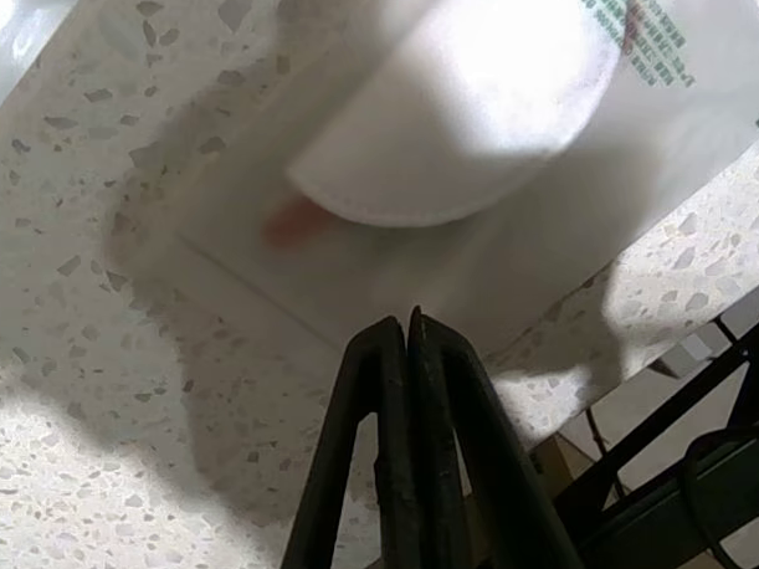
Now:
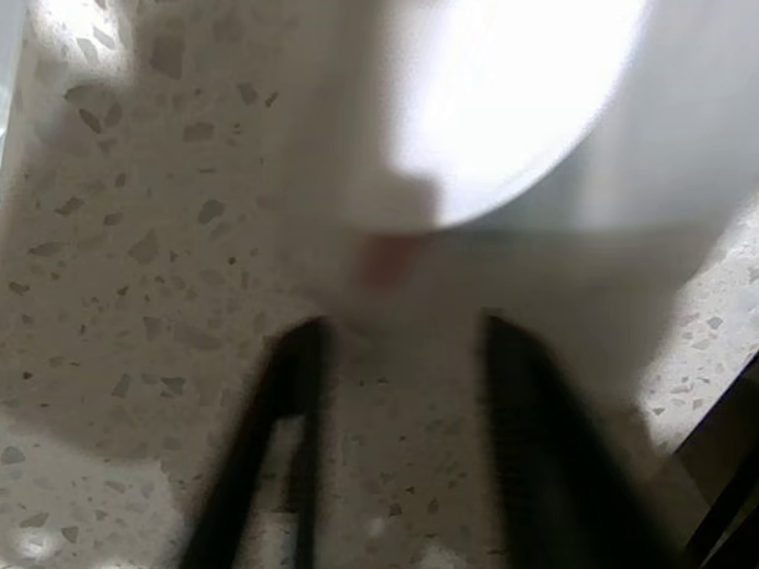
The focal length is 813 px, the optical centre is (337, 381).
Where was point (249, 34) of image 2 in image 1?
[303, 20]
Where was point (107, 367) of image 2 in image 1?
[64, 244]
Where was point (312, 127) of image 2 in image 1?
[321, 112]
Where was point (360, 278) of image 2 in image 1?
[307, 247]
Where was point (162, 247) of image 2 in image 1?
[159, 160]
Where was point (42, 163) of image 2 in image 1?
[91, 50]
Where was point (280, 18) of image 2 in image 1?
[332, 18]
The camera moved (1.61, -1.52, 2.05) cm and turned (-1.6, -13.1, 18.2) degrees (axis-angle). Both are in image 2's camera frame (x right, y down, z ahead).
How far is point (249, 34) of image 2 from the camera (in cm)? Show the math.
Match in image 1: (303, 20)
Lens distortion: small
Without the rotation = (303, 20) rotated by (1.6, 13.1, -18.2) degrees = (371, -8)
Parallax in x = 371 − 249 = 122 px
Pixels from centre = 371 − 337 = 34 px
Depth = (focal length × move right − pixels from centre × move ahead) / parallax = (813 × 1.61 − 34 × 2.05) / 122 = (1308.93 − 69.7) / 122 = 1239.23 / 122 = 10.2 cm
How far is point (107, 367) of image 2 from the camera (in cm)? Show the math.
Match in image 1: (64, 244)
Lens distortion: small
Without the rotation = (64, 244) rotated by (1.6, 13.1, -18.2) degrees = (225, 288)
Parallax in x = 225 − 107 = 118 px
Pixels from centre = 225 − 337 = -112 px
Depth = (focal length × move right − pixels from centre × move ahead) / parallax = (813 × 1.61 − (-112) × 2.05) / 118 = (1308.93 − (-229.6)) / 118 = 1538.53 / 118 = 13.0 cm
